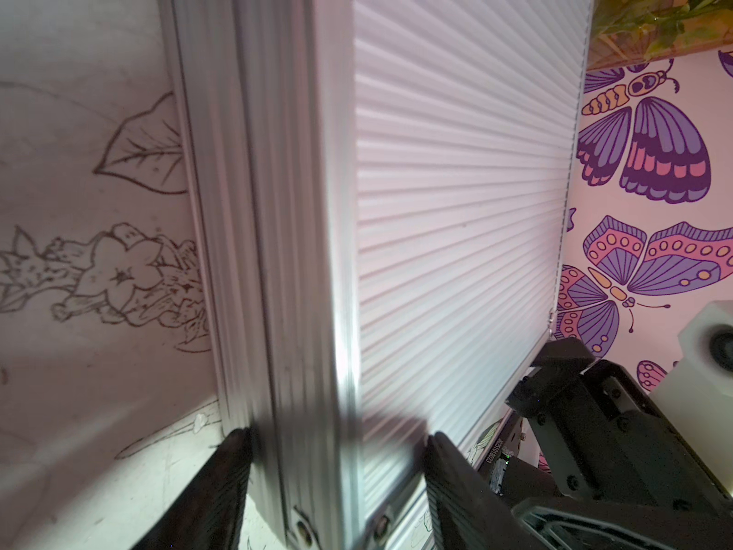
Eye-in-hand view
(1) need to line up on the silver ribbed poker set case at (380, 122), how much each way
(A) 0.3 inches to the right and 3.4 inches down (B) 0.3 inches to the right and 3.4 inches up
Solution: B
